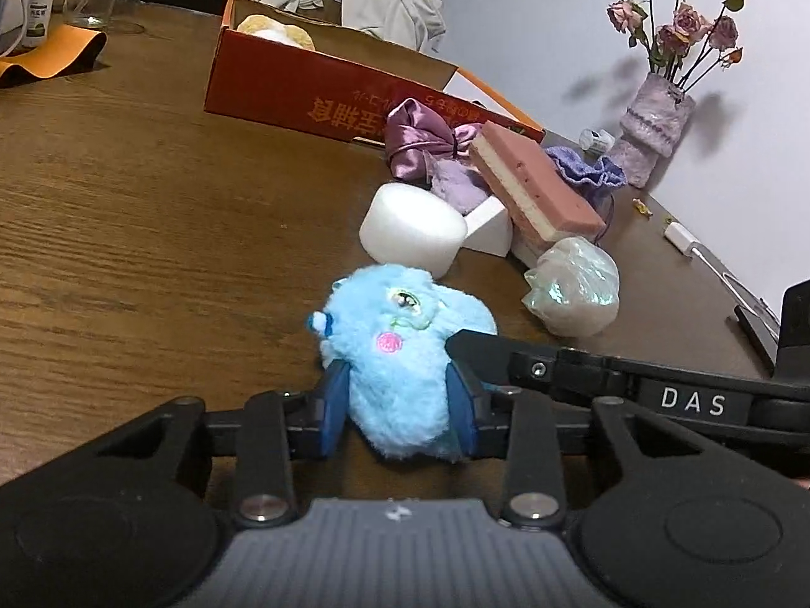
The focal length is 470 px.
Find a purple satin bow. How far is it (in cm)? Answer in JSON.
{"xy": [418, 133], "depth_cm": 36.8}
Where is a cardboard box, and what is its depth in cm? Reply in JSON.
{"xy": [338, 91], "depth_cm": 36.1}
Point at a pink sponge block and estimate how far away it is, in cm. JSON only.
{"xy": [517, 169], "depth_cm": 30.8}
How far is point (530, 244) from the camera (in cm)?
30.2
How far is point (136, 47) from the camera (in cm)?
40.4
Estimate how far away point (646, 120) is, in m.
0.833
